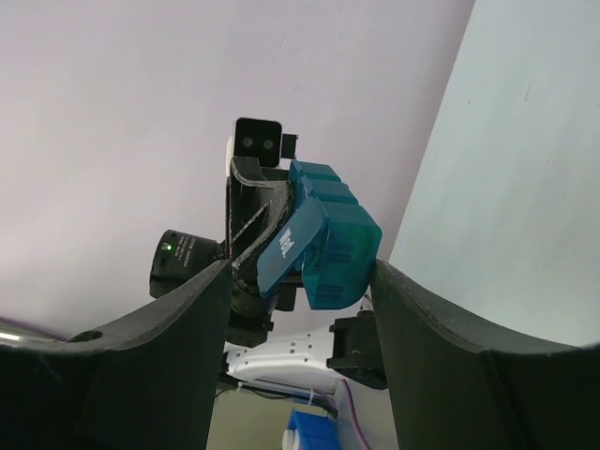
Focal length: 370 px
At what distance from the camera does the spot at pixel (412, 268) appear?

66 cm

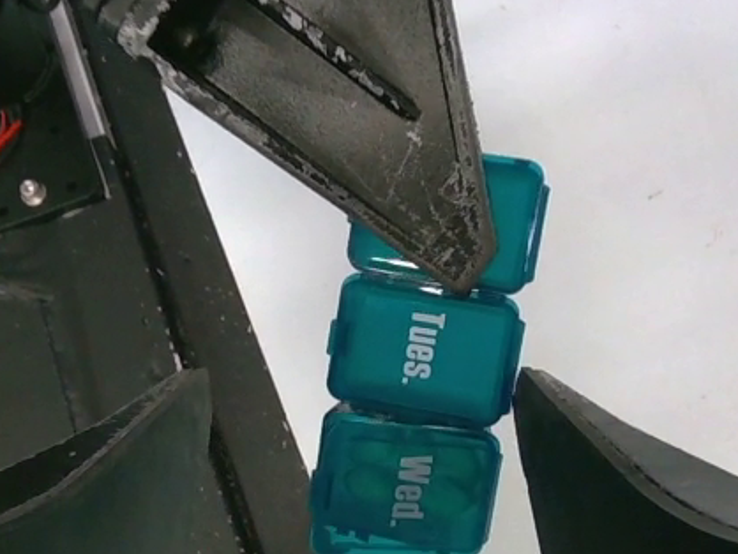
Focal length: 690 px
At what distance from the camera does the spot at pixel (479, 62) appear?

43 cm

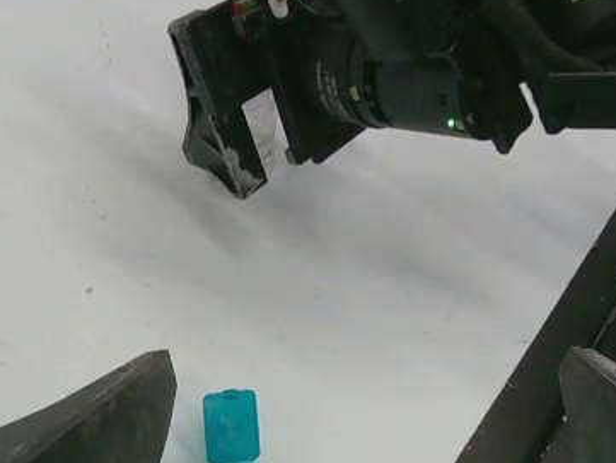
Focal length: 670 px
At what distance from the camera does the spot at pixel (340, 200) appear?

50 cm

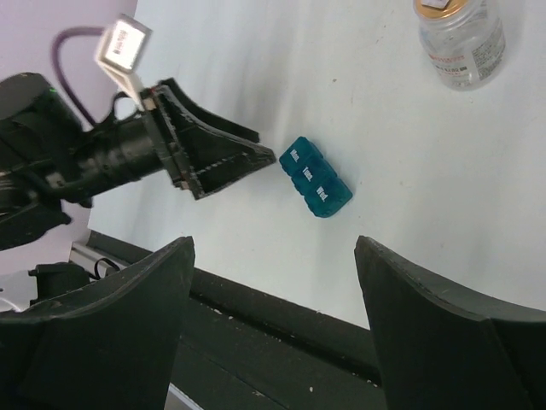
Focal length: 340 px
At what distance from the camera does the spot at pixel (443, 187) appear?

27 cm

